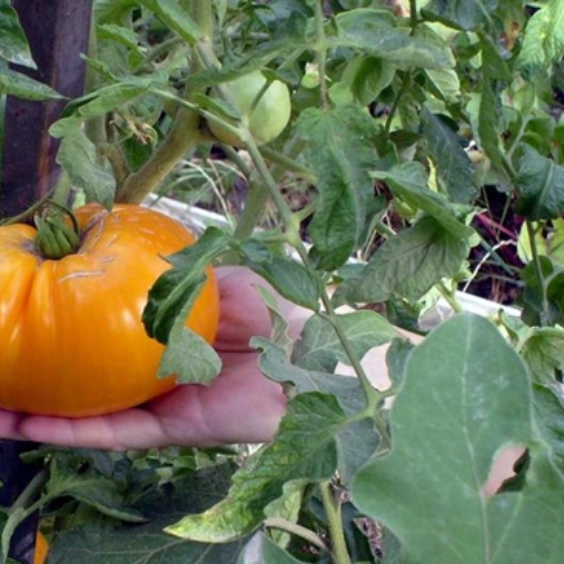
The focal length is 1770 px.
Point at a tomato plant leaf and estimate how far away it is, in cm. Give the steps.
Pixel: (273, 470)
Edge pixels: (193, 540), (339, 406)
Size in pixels = √((339 − 193)² + (540 − 406)²) = 198 px
Actual size ≈ 8.8 cm
Distance from the camera = focal length × actual size / size in pixels = 1770 × 8.8 / 198 = 78.7 cm
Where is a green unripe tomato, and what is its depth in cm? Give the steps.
Pixel: (258, 114)
Edge pixels: (216, 137), (285, 85)
Size in pixels = √((285 − 216)² + (137 − 85)²) = 86 px
Actual size ≈ 4.3 cm
Distance from the camera = focal length × actual size / size in pixels = 1770 × 4.3 / 86 = 88.5 cm
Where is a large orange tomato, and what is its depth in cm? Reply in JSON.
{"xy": [60, 313], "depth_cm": 87.5}
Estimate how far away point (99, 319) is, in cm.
87.1
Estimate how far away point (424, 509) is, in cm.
61.4
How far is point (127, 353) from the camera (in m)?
0.87
